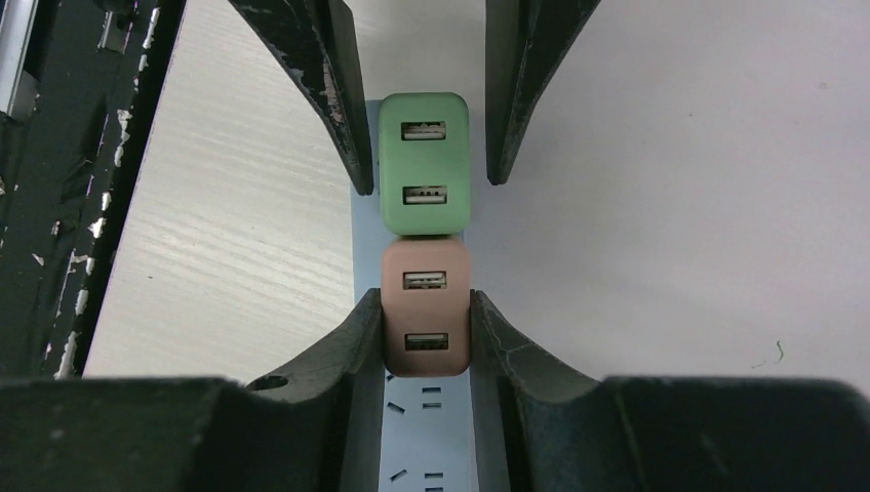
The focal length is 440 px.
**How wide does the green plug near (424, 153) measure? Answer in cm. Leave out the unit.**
2.5

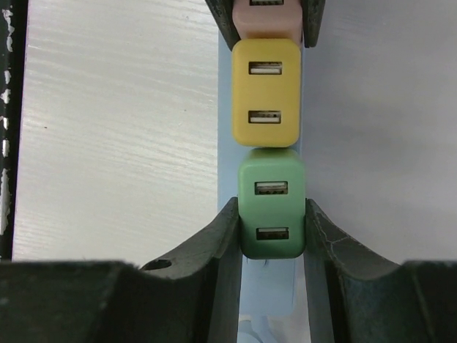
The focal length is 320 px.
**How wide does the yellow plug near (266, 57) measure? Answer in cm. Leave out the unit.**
2.5

